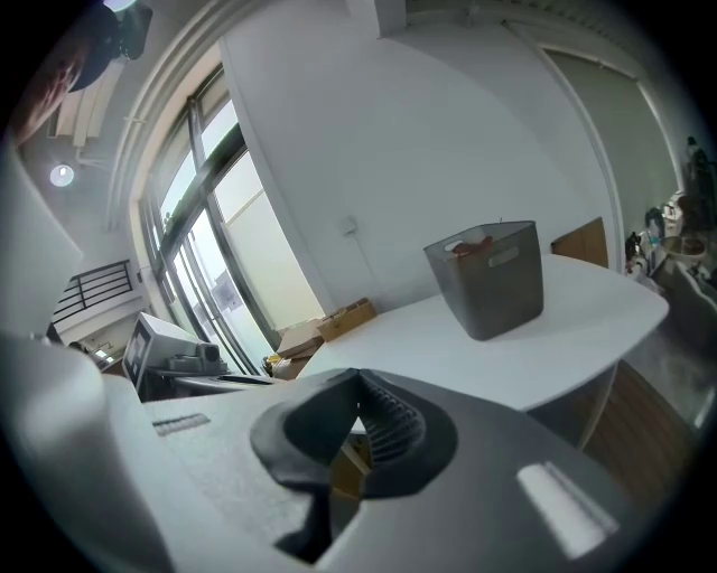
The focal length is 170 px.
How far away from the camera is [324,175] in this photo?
0.82 m

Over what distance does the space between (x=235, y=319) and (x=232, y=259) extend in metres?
0.74

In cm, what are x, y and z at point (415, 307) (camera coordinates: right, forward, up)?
(25.5, 75.0, -9.5)

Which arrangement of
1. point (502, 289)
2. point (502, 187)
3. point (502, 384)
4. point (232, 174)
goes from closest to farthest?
point (502, 384) → point (502, 289) → point (502, 187) → point (232, 174)

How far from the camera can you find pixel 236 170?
4.174 ft

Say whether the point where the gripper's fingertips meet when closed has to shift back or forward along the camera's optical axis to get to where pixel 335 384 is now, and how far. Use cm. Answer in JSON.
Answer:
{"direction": "back", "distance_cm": 2.1}

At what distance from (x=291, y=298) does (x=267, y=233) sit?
61.3 cm

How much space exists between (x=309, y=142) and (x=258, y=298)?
1428mm

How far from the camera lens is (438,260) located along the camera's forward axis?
0.38 m

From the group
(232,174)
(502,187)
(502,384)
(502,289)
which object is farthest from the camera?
(232,174)

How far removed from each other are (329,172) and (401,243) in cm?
54.5

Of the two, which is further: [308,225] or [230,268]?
[230,268]

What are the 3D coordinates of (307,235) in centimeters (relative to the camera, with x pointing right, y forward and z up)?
(-30.0, 93.0, 29.5)

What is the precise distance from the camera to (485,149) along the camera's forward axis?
0.59m

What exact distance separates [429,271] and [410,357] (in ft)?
1.71

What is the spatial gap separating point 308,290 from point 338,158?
983mm

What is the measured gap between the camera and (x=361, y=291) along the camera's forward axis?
0.95m

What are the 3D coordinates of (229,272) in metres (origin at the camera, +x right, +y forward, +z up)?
(-1.358, 1.504, 0.147)

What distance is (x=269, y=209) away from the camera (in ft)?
4.16

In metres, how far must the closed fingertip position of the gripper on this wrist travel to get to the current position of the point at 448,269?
0.33

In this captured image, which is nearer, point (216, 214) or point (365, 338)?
point (365, 338)

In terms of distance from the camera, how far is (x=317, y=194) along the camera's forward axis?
0.85 m

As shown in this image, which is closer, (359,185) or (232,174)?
(359,185)

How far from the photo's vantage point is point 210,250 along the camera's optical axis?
61.16 inches

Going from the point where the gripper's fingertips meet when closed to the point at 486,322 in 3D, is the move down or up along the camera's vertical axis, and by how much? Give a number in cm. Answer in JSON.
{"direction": "down", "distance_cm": 3.4}

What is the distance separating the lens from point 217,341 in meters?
1.97

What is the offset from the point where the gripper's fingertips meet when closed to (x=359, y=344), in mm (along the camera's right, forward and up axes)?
(5, 573, -187)
